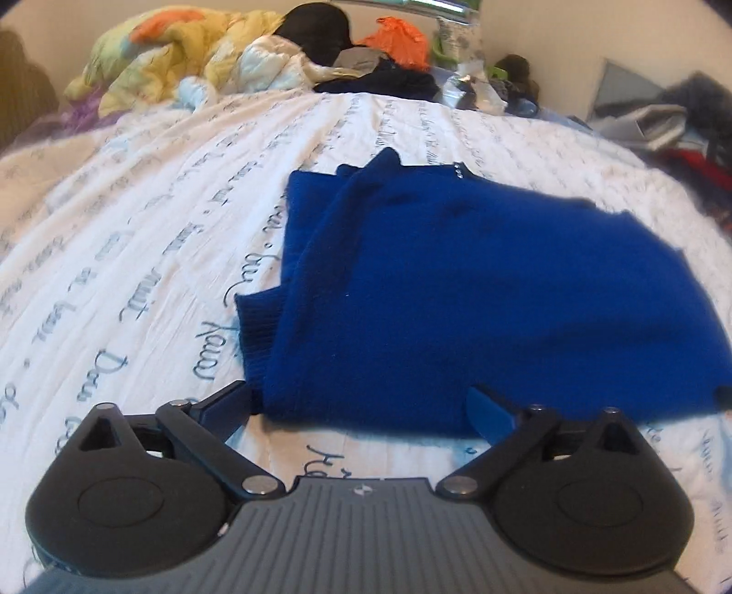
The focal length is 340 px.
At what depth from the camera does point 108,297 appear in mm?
184

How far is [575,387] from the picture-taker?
0.147 meters

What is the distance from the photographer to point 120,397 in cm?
14.0

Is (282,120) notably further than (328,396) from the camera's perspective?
Yes

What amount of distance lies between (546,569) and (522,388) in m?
0.121

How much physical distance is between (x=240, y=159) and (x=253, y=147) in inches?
1.63

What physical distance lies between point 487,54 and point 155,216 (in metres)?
3.071

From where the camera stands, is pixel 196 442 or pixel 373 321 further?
pixel 373 321

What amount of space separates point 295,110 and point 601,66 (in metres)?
2.614

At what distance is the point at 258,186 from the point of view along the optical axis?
11.67 inches

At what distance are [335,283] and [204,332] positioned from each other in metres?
0.080

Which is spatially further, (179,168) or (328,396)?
(179,168)

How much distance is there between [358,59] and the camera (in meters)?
0.850

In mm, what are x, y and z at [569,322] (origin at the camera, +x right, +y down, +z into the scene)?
(128, 10, 181)

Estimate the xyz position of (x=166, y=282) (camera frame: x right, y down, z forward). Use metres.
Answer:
(-0.129, -0.016, 0.199)

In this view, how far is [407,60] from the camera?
4.019ft

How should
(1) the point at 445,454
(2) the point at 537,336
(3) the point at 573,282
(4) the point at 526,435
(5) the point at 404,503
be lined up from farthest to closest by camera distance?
1. (3) the point at 573,282
2. (2) the point at 537,336
3. (1) the point at 445,454
4. (4) the point at 526,435
5. (5) the point at 404,503

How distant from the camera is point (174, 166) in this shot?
0.323 meters

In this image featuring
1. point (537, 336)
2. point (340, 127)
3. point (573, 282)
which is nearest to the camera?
point (537, 336)

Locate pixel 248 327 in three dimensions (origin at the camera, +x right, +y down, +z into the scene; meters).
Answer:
(-0.055, 0.011, 0.160)

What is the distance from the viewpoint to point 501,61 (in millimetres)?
2186

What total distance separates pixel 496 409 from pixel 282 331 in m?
0.100

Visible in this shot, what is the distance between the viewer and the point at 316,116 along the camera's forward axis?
0.485m
